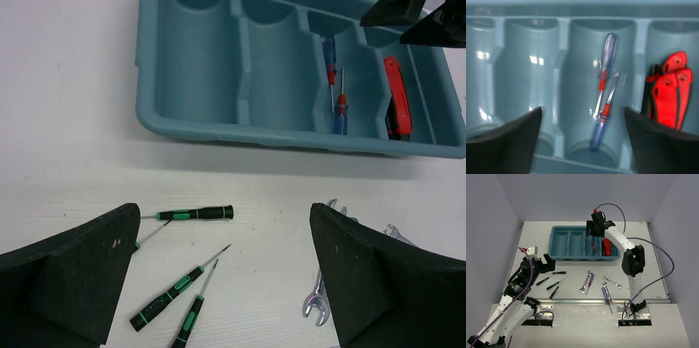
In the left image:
Prompt: State the distance between the gripper fingertips and the black-and-green precision screwdrivers seen at (x=195, y=213). Reply in plain English.
Response: It measures 22.1 cm.

